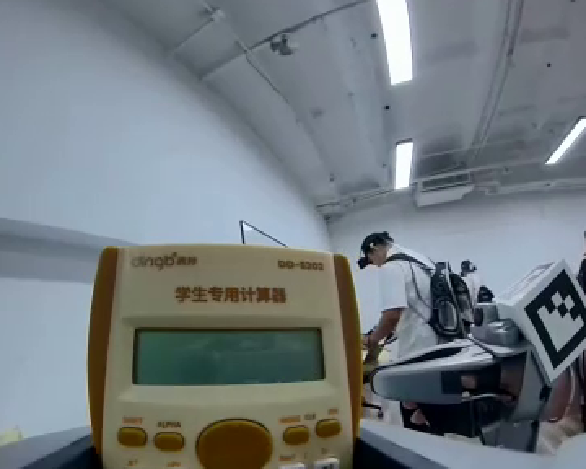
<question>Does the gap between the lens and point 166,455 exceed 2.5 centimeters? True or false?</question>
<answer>true</answer>
